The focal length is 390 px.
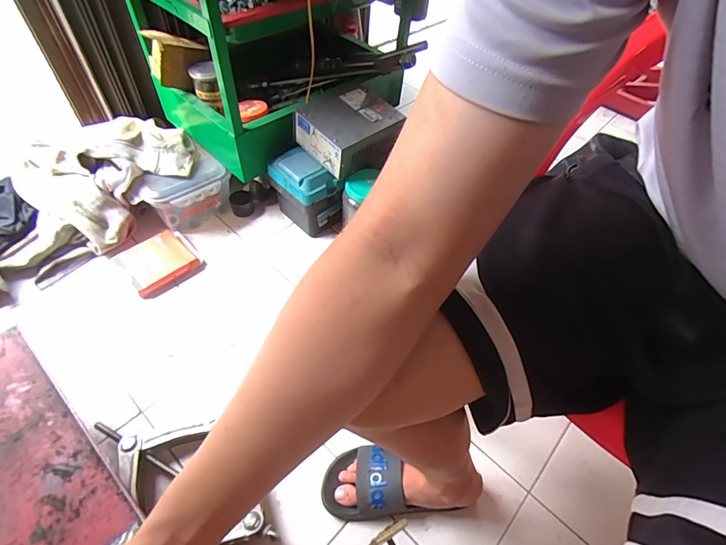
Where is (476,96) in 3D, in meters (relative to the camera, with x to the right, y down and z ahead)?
(0.054, -0.083, 0.185)

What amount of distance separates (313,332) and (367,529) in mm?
541

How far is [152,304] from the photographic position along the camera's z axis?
85.5 cm

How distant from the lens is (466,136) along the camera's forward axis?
0.193 metres

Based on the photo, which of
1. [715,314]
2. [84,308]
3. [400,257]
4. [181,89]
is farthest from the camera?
[181,89]

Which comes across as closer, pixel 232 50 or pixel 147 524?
pixel 147 524

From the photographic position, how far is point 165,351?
80.1cm

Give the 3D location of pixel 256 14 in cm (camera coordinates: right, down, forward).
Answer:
(-20.1, -48.7, 74.0)

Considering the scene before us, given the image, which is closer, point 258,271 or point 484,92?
point 484,92

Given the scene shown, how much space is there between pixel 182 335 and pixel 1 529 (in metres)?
0.408

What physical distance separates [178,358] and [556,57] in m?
0.816

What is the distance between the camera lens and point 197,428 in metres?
0.673

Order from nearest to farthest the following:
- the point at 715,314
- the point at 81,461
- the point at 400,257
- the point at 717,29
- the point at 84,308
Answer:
the point at 717,29
the point at 400,257
the point at 715,314
the point at 81,461
the point at 84,308

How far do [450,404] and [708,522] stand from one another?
186 millimetres

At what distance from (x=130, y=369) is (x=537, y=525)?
796 mm

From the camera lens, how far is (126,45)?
3.167 feet

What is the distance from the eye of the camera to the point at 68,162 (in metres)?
0.903

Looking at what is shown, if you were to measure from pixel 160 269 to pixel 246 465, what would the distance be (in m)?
0.754

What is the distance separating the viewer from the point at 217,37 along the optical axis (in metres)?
0.721

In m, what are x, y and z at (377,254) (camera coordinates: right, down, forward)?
(0.009, -0.011, 0.243)

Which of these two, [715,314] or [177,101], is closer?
[715,314]

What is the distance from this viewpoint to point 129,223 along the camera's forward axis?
0.916 meters

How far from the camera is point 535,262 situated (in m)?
0.318
